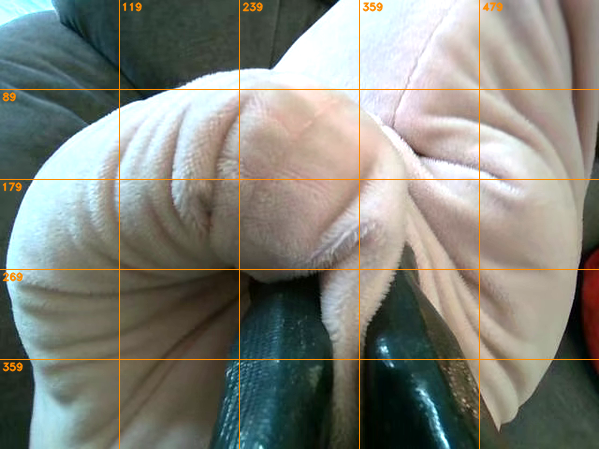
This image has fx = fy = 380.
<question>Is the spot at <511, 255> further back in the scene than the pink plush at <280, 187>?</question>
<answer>Yes.</answer>
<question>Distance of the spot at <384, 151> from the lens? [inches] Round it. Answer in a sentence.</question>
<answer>From the lens, the spot at <384, 151> is about 3 inches away.</answer>
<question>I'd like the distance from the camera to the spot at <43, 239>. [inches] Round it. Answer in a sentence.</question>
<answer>The scene depth at the spot at <43, 239> is 3 inches.</answer>
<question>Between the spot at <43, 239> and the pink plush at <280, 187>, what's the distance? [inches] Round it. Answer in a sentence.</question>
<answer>The distance of the spot at <43, 239> from the pink plush at <280, 187> is about 2 inches.</answer>
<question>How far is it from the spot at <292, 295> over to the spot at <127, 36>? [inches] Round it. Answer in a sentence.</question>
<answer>The direct distance between the spot at <292, 295> and the spot at <127, 36> works out to 20 inches.</answer>
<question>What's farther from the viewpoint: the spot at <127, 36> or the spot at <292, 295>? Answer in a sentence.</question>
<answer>Measured from the camera, the farther of the spot at <127, 36> and the spot at <292, 295> is the spot at <127, 36>.</answer>
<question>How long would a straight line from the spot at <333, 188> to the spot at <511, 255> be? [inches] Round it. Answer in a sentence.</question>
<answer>The vector from the spot at <333, 188> to the spot at <511, 255> has a length of 3 inches.</answer>
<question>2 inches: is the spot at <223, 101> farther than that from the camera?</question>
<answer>Yes.</answer>
